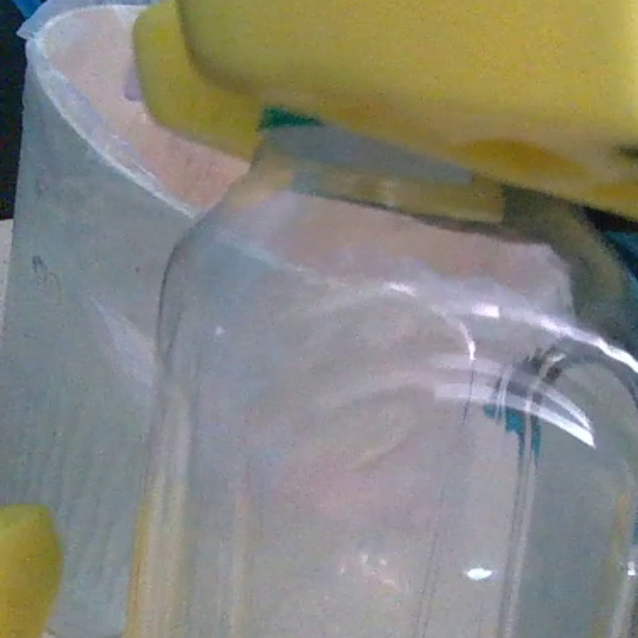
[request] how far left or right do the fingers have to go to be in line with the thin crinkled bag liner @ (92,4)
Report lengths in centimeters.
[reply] 13.4 centimeters to the left
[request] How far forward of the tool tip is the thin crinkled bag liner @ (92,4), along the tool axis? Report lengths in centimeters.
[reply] approx. 27.0 centimeters
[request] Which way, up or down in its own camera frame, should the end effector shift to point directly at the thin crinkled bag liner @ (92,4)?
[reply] up
